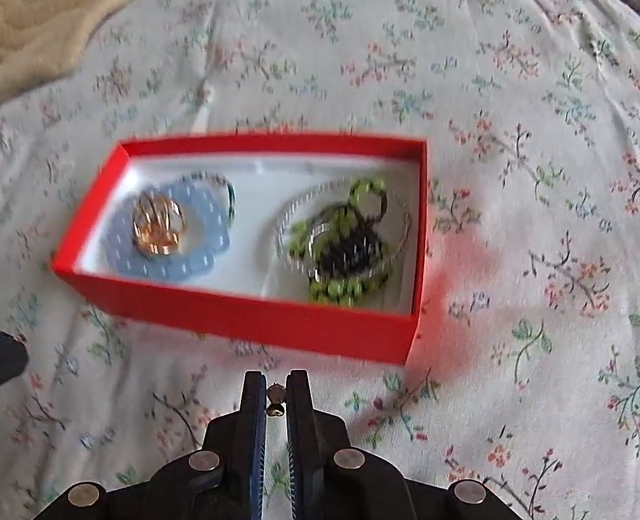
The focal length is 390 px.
Is the red box at column 225, row 311 more in the foreground than the surface at column 353, row 176? yep
depth from camera for the floral bedspread at column 574, row 210 around 20.0 cm
the depth at the surface at column 270, row 86? around 29.3 cm
How far apart, point to point, are the red box at column 225, row 311 and the surface at column 353, row 176? around 9.0 cm
i need the depth for the surface at column 172, row 201 around 19.5 cm
Seen from the camera, which is farther off, the surface at column 123, row 287 or the surface at column 97, row 46? the surface at column 97, row 46
Tell me how far it is between the surface at column 97, row 46 and the floral bedspread at column 574, row 210. around 50.9 cm
Would you say the surface at column 340, row 61 is behind the surface at column 152, row 498, depth-wise, from the camera's view? yep
